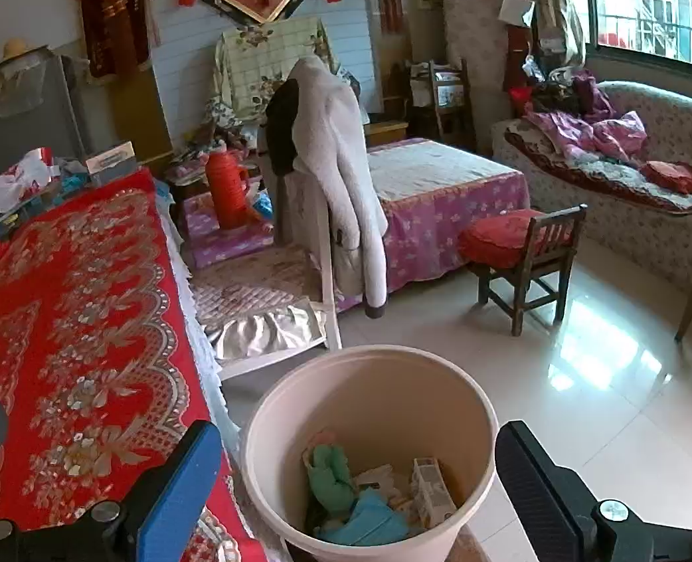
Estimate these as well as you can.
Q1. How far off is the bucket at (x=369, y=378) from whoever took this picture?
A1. 19.6 in.

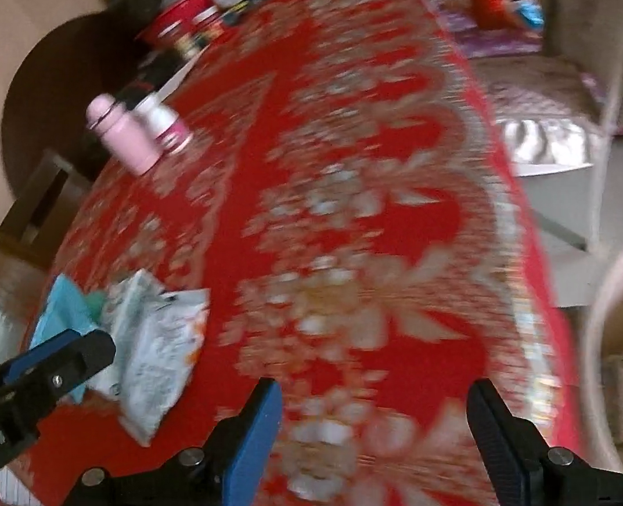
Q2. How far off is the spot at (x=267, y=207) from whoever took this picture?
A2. 12.8 in.

